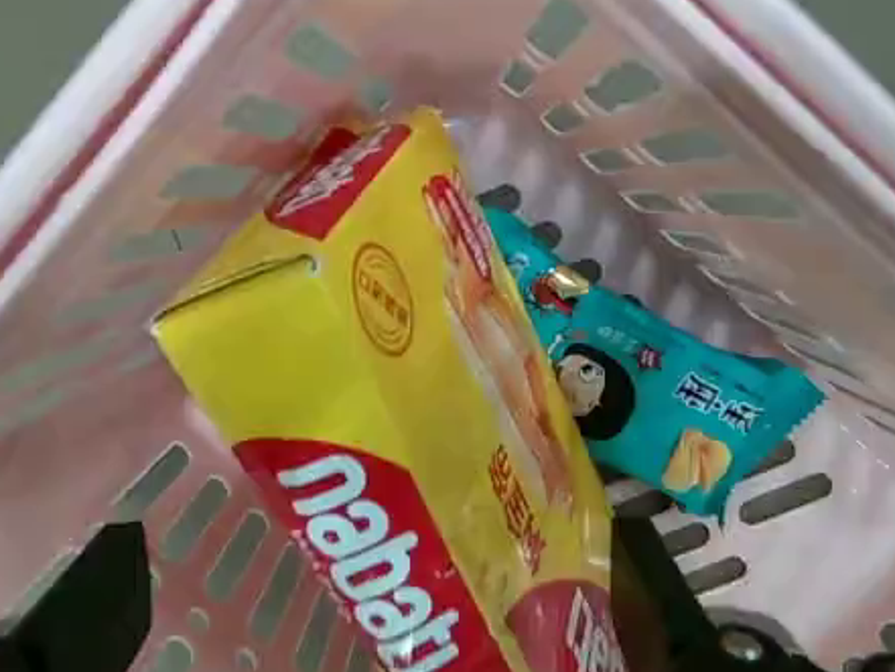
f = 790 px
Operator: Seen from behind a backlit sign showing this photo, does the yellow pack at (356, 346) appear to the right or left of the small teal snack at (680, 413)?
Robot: right
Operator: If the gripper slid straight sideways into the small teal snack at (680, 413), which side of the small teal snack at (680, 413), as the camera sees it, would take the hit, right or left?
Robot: left
